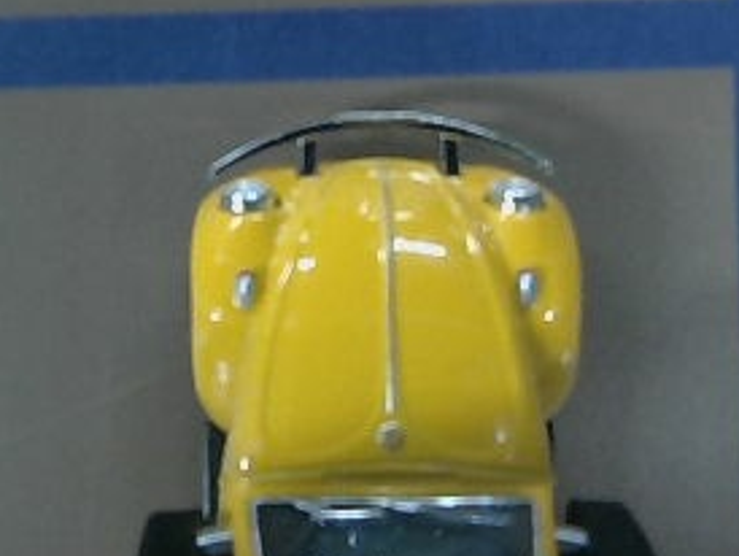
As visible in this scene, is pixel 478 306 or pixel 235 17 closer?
pixel 478 306

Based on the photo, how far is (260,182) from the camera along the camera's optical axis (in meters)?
0.16

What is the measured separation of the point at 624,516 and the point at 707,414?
0.03m

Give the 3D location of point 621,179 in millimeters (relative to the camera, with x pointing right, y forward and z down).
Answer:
(36, 183, -14)

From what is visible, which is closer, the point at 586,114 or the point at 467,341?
the point at 467,341

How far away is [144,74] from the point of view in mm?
177

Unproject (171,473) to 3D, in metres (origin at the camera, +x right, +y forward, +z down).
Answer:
(-0.028, 0.181, 0.028)

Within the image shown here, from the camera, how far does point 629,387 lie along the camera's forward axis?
185 millimetres

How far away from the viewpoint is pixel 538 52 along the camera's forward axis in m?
0.18

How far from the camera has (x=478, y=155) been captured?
0.592ft

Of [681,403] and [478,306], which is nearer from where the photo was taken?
[478,306]

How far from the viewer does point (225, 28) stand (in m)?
0.18

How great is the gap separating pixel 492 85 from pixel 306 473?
2.63 inches

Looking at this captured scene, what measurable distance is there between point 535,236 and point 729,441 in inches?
2.08

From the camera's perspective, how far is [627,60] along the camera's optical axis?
0.18m

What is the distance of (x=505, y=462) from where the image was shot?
0.474 ft

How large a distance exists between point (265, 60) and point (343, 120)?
0.047ft

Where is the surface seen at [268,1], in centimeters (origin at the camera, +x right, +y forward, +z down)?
(-1.5, 17.7, -4.0)

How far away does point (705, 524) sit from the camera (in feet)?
0.61

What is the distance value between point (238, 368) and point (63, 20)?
0.06m

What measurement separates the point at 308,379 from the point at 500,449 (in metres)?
0.02
